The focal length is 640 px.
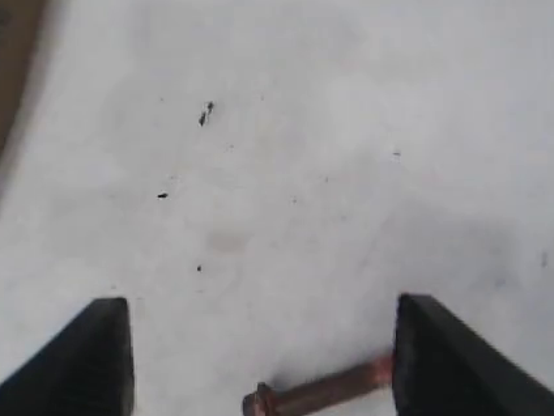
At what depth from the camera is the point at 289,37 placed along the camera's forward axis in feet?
0.876

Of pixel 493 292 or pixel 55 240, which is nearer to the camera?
pixel 493 292

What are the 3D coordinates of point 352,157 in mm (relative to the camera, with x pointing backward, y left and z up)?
(-255, -30, 20)

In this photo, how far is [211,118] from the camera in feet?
0.895

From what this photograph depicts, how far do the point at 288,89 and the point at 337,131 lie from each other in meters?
0.028

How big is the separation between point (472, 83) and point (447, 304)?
8.3cm

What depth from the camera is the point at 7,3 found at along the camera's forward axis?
269mm

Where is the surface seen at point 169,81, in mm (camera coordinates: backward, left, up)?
(-280, 48, 56)

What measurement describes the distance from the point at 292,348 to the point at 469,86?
120 millimetres

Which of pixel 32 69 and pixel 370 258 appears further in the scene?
pixel 32 69

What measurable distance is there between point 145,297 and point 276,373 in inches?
2.47

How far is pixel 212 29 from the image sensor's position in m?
0.277

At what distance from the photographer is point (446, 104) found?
24.7 centimetres

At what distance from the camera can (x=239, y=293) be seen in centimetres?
26.0

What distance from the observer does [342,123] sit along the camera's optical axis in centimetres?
25.7

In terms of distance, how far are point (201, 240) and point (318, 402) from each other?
0.078 m

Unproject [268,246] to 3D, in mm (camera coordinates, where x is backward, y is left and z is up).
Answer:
(-259, 3, -15)

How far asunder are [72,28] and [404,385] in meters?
0.255

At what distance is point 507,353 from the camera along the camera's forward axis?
23.3 cm

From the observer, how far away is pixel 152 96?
28.2 centimetres

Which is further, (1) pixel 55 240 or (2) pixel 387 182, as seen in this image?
(1) pixel 55 240
